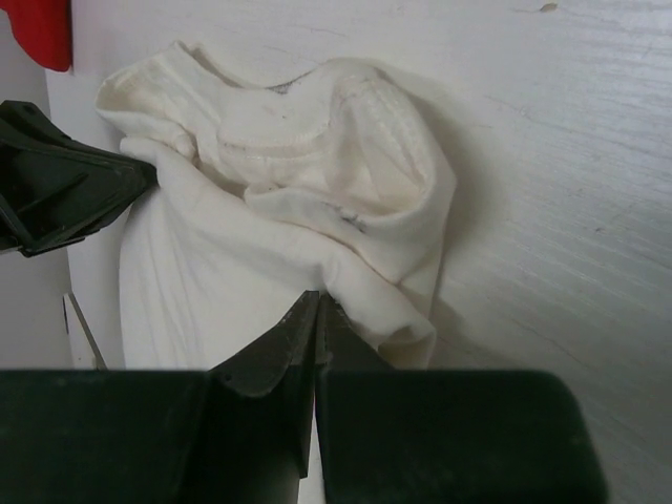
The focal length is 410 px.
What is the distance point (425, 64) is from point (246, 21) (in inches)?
4.02

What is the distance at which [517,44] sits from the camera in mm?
96

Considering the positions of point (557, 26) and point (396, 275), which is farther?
point (396, 275)

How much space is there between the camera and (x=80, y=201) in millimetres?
277

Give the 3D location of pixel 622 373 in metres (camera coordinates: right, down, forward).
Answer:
(0.064, 0.026, 0.091)

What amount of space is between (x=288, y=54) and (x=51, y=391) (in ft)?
0.505

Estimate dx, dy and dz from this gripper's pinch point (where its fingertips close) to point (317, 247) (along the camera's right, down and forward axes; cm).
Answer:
(0.0, -2.0, -0.6)

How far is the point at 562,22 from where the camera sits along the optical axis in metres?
0.088

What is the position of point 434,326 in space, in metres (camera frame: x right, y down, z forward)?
(0.030, 0.021, 0.126)

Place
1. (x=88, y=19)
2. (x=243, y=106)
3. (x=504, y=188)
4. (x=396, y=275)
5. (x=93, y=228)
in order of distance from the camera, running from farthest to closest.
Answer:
(x=88, y=19)
(x=93, y=228)
(x=243, y=106)
(x=396, y=275)
(x=504, y=188)

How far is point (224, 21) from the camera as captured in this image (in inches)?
7.54

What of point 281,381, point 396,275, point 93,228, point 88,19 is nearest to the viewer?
point 281,381

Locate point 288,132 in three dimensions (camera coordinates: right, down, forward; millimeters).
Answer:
(-18, -48, 156)

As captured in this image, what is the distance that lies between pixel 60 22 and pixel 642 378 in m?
0.525

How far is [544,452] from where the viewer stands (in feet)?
0.101

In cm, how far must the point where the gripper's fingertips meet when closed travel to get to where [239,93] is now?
10.0

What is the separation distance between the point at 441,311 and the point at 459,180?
0.039 meters

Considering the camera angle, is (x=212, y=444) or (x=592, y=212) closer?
(x=212, y=444)

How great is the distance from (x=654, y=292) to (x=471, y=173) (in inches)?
1.93

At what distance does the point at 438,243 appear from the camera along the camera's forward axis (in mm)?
117

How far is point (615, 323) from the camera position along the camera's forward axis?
0.090 metres

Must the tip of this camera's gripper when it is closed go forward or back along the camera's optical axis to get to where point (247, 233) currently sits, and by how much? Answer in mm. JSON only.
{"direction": "forward", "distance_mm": 27}

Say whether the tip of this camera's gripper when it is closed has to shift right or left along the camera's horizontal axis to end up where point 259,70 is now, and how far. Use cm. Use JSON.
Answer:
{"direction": "left", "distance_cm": 2.6}

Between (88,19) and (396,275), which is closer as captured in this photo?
(396,275)

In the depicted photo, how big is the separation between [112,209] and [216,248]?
13.0cm

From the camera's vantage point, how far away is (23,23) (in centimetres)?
40.3

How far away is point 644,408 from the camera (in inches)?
3.49
